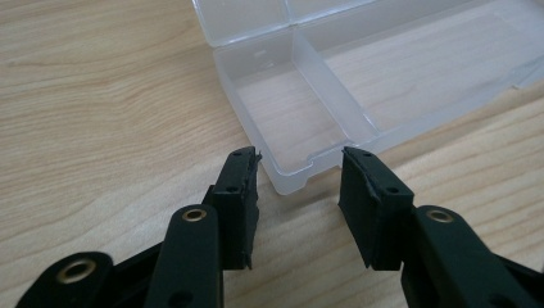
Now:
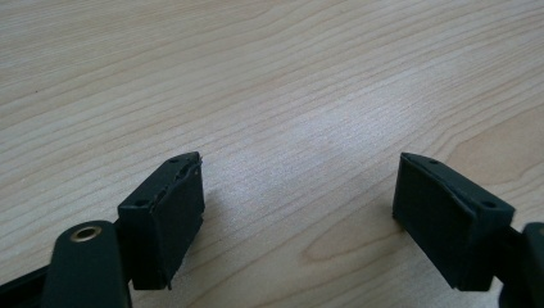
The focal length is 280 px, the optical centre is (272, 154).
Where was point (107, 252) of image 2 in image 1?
on the gripper
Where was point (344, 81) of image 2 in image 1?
out of view
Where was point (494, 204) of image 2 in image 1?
on the gripper
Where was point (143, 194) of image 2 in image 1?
on the gripper
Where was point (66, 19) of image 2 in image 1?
out of view
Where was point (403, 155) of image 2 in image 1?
on the gripper
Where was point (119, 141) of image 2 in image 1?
out of view
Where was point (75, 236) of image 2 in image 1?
on the gripper
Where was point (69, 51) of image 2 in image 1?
out of view
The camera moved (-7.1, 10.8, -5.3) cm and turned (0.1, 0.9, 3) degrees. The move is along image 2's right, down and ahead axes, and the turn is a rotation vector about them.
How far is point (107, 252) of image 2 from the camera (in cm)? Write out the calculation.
In image 1: it moves with the camera, so can't triangulate
Estimated depth: about 5.5 cm
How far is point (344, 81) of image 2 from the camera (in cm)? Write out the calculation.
In image 1: out of view, so can't triangulate
Estimated depth: about 13.6 cm
